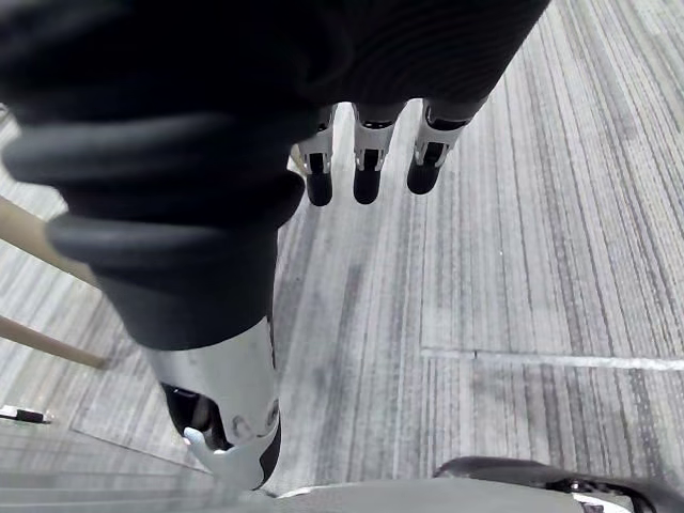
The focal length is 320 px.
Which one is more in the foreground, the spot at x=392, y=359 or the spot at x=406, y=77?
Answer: the spot at x=406, y=77
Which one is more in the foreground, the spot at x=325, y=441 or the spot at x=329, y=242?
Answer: the spot at x=325, y=441
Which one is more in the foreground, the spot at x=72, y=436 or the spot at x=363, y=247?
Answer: the spot at x=363, y=247
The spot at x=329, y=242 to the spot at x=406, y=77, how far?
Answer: about 0.456 m
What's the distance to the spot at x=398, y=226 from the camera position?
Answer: about 0.480 m
